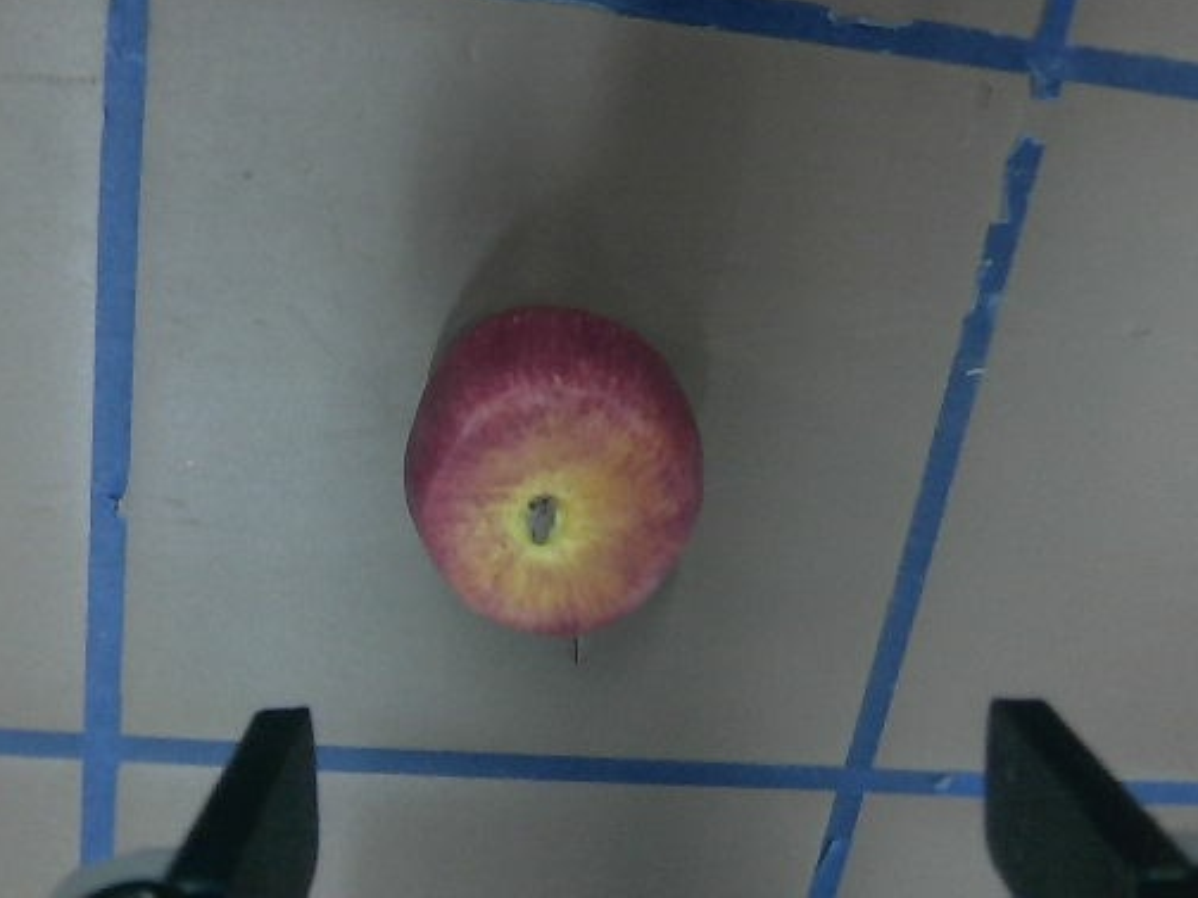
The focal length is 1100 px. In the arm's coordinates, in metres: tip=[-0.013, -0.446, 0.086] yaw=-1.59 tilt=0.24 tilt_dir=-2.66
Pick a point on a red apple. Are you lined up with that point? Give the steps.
Red apple: at (555, 440)
Where the gripper would land: (565, 453)
Error right in the image ≈ -0.002 m
Error up in the image ≈ 0.003 m
Image right, in the arm's axes = (cos(yaw), sin(yaw)) = (cos(-1.59), sin(-1.59)) = (-0.019, -1.000)
Image up, in the arm's axes = (-sin(yaw), cos(yaw)) = (1.000, -0.019)
Move = error right * image right + error up * image up = -0.002 * (-0.019, -1.000) + 0.003 * (1.000, -0.019) = (0.003, 0.002) m
Goal = tip + move = (-0.013, -0.446) + (0.003, 0.002) = (-0.010, -0.444) m
Length of the move = sqrt(0.003^2 + 0.002^2) = 0.004 m
Lined up (within 0.02 m)? 0.004 < 0.02, so yes
